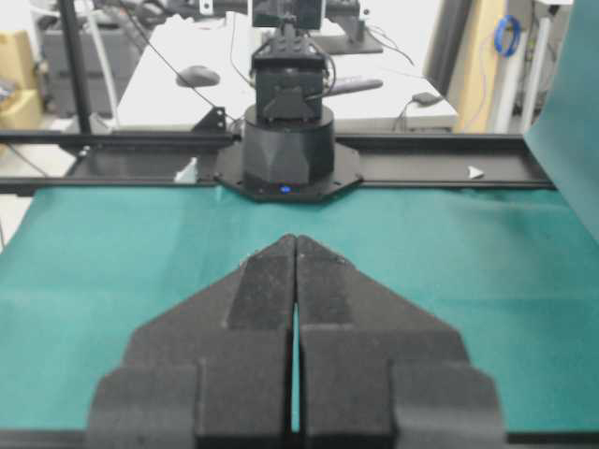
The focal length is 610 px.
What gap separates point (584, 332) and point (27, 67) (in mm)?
3225

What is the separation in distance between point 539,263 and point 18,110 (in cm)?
287.3

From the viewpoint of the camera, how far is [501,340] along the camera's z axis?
1.851 ft

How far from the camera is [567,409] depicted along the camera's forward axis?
1.620 feet

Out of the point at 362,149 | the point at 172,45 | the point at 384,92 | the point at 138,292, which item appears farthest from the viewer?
the point at 172,45

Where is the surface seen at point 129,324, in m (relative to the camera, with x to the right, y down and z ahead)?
(-0.157, 0.085, 0.573)

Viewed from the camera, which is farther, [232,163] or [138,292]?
[232,163]

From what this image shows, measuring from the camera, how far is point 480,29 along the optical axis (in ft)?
6.124

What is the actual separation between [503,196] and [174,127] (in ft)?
1.886

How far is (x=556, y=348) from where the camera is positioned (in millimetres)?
555

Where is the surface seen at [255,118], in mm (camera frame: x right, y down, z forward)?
(-51, -144, 760)

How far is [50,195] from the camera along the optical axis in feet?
2.578

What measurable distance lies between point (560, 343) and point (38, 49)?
131.25 inches

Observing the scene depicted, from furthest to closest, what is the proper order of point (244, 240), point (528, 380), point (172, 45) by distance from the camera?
point (172, 45) → point (244, 240) → point (528, 380)

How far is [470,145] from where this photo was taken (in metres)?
0.941

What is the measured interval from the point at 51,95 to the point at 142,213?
2848 millimetres

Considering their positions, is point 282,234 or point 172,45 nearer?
point 282,234

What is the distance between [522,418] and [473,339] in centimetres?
9.6

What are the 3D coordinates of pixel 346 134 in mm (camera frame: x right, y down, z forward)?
(79, -154, 944)

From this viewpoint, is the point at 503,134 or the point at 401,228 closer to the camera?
the point at 401,228

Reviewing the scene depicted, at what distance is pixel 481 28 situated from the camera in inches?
73.49

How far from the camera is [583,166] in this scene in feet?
2.406

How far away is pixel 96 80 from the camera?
2806 millimetres
